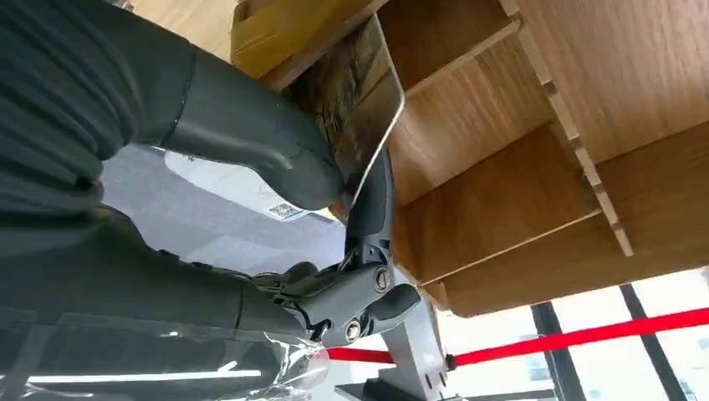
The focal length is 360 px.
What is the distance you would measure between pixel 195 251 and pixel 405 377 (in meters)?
1.77

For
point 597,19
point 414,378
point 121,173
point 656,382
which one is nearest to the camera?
point 597,19

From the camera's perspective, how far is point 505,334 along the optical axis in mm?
3387

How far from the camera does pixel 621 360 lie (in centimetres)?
275.2

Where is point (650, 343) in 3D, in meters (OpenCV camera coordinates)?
(2.188, 1.041, 2.648)

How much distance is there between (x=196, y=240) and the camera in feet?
7.38

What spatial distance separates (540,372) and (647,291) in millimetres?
1085

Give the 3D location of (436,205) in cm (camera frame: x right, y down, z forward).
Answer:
(5.1, 0.1, 22.4)

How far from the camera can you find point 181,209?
6.165 feet

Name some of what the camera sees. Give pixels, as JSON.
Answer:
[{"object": "card", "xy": [355, 100]}]

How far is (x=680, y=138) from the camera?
186mm

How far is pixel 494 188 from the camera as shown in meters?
0.20

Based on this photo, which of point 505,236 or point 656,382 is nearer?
point 505,236

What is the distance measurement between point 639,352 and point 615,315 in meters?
0.31

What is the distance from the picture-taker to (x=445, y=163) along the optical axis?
21.4 centimetres

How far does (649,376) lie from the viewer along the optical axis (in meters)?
2.61

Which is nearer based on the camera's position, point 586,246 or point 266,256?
point 586,246

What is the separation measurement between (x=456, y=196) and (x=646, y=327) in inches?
52.36
